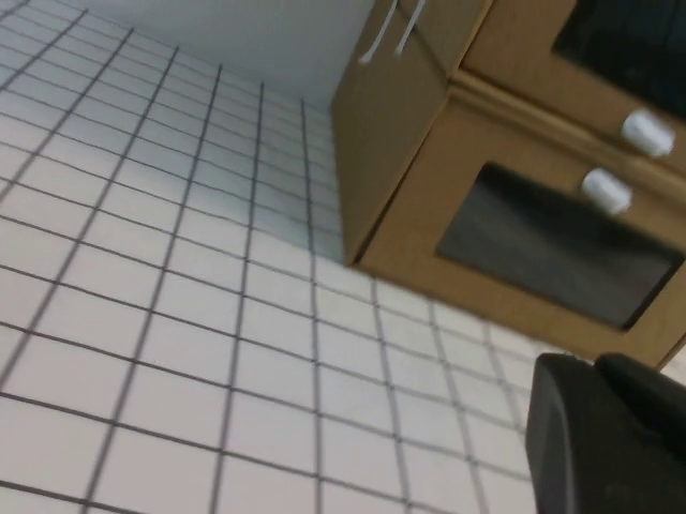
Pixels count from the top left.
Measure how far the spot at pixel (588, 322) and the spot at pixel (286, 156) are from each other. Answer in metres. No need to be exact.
Roughly 0.29m.

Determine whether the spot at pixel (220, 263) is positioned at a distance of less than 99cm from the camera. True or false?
True.

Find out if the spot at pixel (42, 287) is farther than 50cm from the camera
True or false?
False.

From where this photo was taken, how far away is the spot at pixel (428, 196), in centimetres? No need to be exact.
Close to 44cm.

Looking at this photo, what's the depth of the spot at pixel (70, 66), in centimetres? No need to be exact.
Maybe 53cm.

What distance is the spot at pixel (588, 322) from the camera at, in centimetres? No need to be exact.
Roughly 51cm.

